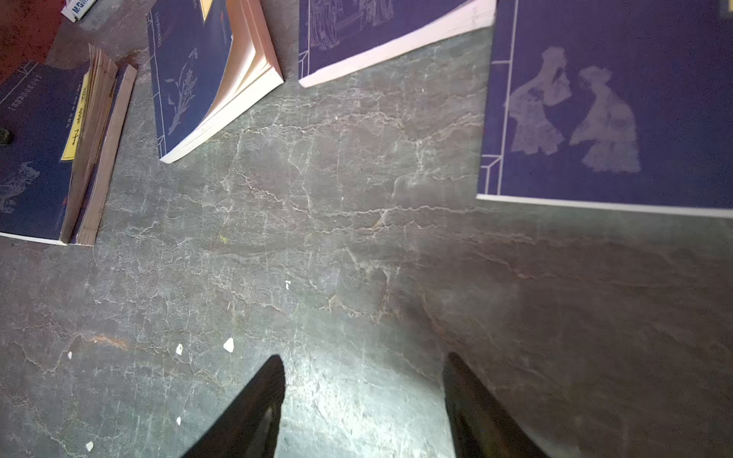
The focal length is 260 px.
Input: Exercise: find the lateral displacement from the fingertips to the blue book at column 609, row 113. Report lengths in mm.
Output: right: 111
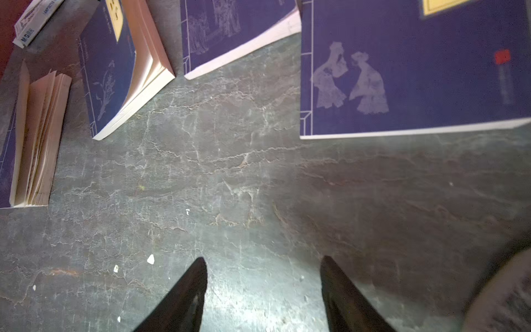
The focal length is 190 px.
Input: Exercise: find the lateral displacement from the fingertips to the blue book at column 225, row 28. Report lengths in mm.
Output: left: 40
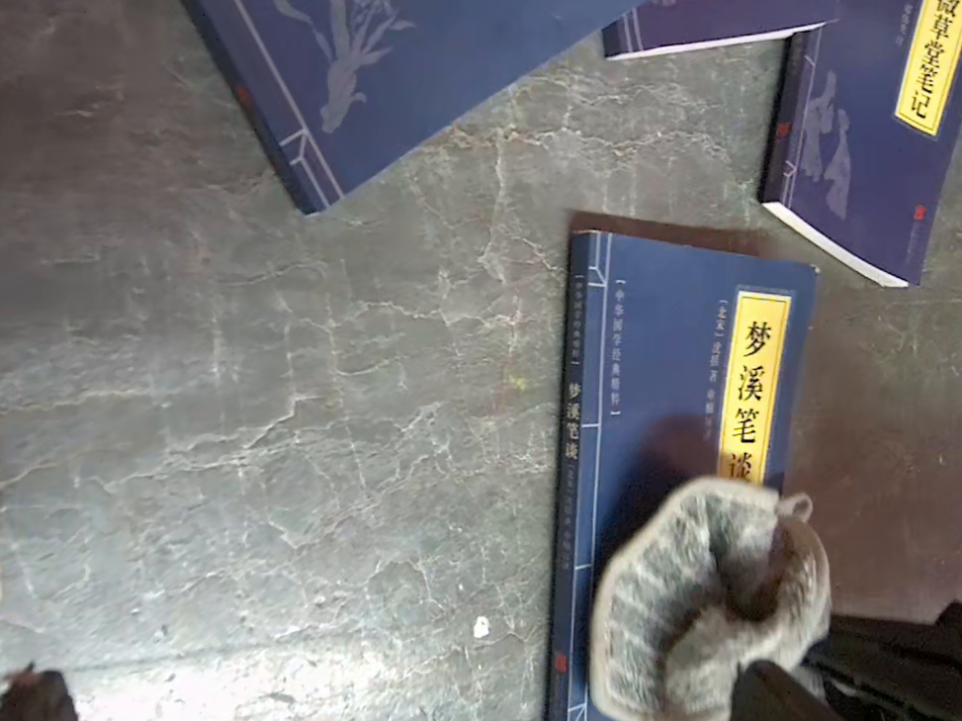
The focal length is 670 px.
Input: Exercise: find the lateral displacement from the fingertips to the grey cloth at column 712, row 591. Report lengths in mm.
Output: right: 119
